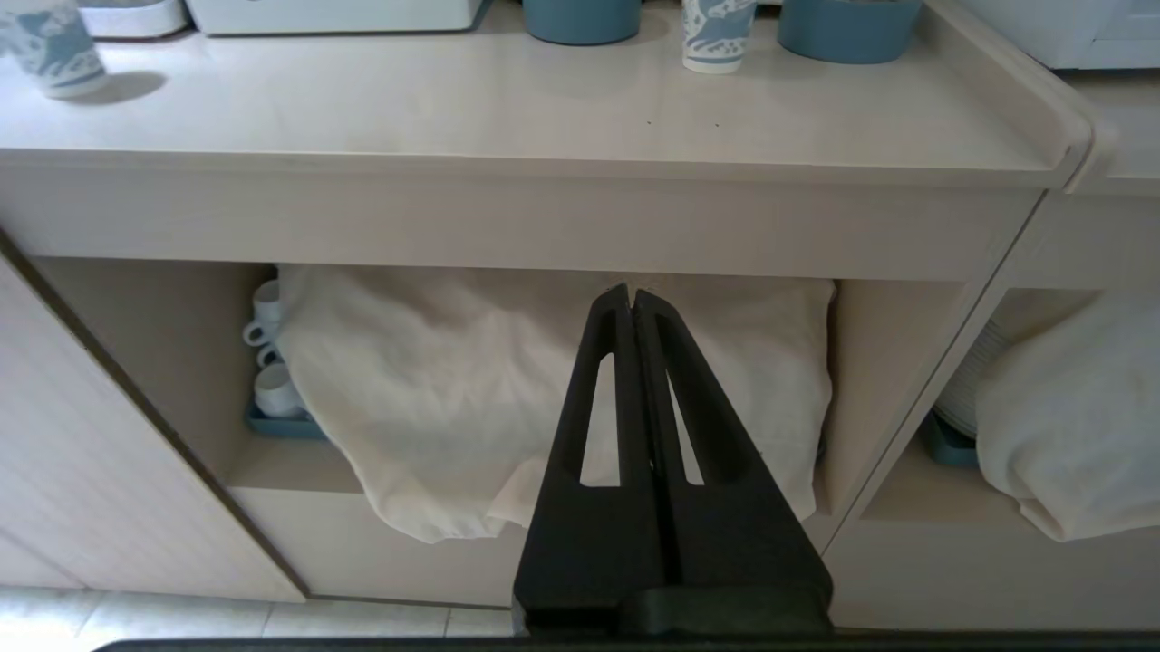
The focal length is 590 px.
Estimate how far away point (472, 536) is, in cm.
78.3
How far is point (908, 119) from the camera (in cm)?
44.6
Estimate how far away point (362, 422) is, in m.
0.757
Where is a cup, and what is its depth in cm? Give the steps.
Position in the image: (716, 35)
Edge pixels: (683, 37), (749, 37)
Span in the image = 749 − 683 = 66 px
True span ≈ 5.4 cm
Distance = focal length × true span / span in the image = 590 × 5.4 / 66 = 48.3 cm
